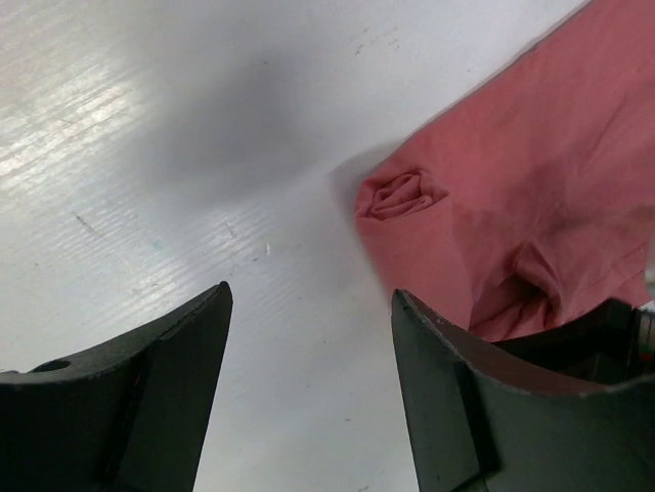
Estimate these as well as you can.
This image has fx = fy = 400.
Report the depth value at the surface at x=146, y=145.
(a) 18.9cm
(b) 2.3cm
(c) 9.4cm
(d) 4.6cm
=> a
Is it the case that the surface at x=132, y=462 is closer to the camera than the surface at x=318, y=412?
(a) No
(b) Yes
=> b
What depth does the camera see the surface at x=435, y=411 at?
(a) 13.5cm
(b) 9.2cm
(c) 6.3cm
(d) 19.7cm
=> b
Estimate the camera's range to the surface at x=419, y=242.
(a) 51.5cm
(b) 213.4cm
(c) 104.8cm
(d) 25.3cm
=> d
